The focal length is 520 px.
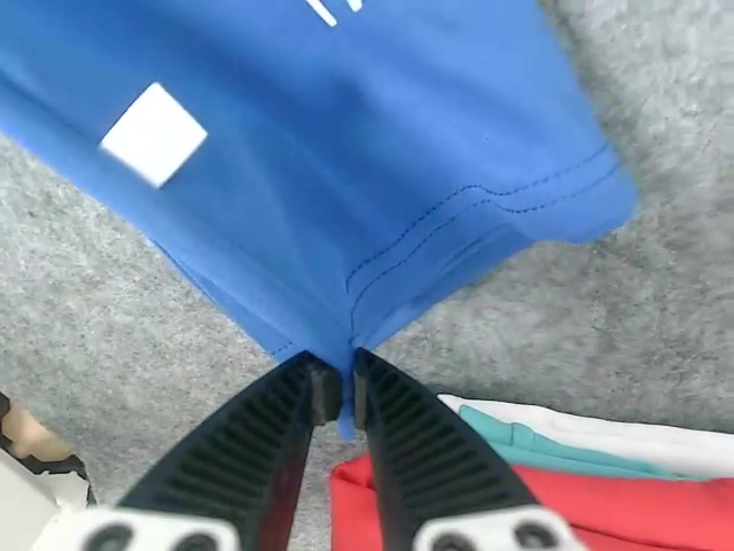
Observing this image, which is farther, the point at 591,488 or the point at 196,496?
the point at 591,488

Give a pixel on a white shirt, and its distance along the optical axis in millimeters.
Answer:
[595,424], 201 millimeters

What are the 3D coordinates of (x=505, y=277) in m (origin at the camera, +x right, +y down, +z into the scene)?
(0.044, 0.000, 0.181)

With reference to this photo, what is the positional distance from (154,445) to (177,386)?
1.54 inches

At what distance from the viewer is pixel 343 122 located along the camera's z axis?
0.15 meters

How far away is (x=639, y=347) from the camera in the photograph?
0.19 metres

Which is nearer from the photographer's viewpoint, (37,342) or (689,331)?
(689,331)

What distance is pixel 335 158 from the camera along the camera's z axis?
15.3cm

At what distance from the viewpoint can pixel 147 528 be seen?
70 millimetres

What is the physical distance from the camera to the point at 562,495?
163 mm

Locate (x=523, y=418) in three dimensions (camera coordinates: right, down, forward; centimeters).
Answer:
(5.5, 5.4, 19.7)

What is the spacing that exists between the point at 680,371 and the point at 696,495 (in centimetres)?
4.7

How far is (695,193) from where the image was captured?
0.16 metres

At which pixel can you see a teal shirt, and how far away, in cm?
(539, 448), 17.9 cm

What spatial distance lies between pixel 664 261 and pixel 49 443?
27.2 centimetres

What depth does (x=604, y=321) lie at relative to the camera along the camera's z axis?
186 millimetres

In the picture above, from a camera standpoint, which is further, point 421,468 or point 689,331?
point 689,331

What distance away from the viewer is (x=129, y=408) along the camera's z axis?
226 millimetres

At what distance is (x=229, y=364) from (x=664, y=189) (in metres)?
0.17
